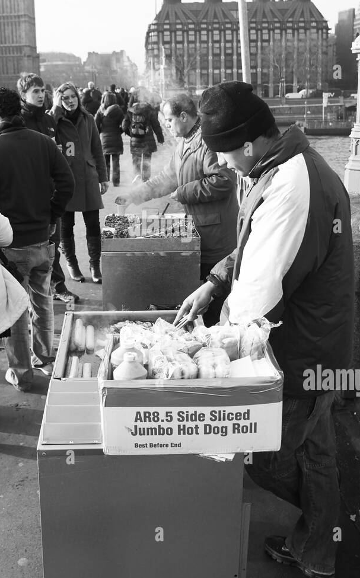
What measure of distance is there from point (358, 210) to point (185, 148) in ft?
4.11

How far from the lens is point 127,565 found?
2.21 metres

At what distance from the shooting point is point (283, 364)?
248cm

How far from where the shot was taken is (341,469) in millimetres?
3585

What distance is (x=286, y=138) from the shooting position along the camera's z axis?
2310mm

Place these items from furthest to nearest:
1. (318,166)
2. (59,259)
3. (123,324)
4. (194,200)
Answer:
(59,259) → (194,200) → (123,324) → (318,166)

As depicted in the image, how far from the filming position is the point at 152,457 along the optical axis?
209 cm

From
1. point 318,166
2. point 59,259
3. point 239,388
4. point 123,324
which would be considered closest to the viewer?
point 239,388

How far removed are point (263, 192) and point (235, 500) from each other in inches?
39.1

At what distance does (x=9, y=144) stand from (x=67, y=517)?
290 centimetres

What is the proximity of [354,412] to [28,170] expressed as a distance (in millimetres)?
2582

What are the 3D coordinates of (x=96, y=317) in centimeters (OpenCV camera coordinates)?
(-37, 12, 299)

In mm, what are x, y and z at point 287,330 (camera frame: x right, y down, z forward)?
(386, 148, 2463)

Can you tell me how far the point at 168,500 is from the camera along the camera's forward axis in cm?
215

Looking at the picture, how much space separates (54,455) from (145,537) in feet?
1.34

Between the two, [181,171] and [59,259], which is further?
[59,259]

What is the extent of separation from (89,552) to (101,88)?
6324 centimetres

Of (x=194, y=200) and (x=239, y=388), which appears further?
(x=194, y=200)

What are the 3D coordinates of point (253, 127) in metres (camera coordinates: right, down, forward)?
(0.26, -0.56, 2.33)

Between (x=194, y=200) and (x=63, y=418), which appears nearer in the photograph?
(x=63, y=418)

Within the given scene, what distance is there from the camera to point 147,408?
1960 millimetres

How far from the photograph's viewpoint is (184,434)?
200cm

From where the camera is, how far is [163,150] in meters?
15.9
